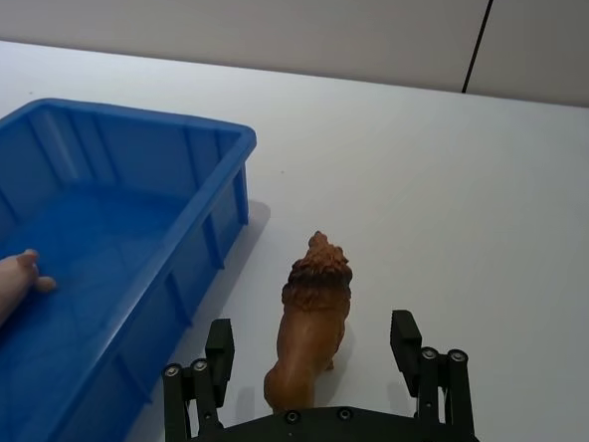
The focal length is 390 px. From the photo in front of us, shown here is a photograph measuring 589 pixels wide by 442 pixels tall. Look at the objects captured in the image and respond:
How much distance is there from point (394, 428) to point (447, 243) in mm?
212

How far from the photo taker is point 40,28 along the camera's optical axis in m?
0.563

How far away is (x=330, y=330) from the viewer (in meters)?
0.179

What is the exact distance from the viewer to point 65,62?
1.727 ft

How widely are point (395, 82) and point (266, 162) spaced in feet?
0.767

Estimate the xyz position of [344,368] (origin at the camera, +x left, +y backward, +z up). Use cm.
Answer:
(-2.9, -22.0, -8.4)

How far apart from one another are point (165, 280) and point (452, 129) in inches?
13.52

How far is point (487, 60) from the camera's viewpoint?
17.79 inches

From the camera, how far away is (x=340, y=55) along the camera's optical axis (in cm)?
48.9

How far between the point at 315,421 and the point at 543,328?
19.9cm

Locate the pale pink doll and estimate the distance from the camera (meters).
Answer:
(5, 291), 0.225 meters

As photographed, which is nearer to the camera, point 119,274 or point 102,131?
point 119,274

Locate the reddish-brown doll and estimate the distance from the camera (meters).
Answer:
(312,316), 0.179 meters

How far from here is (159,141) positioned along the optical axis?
286 mm

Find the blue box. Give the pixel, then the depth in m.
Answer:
(183, 125), 0.271 m

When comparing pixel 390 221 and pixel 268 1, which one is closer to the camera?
pixel 390 221

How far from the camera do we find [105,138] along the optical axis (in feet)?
0.975

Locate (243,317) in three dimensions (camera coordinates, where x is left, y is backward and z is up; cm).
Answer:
(3.2, -24.4, -6.0)

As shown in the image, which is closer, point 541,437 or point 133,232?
point 541,437

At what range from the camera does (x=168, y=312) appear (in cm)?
20.6
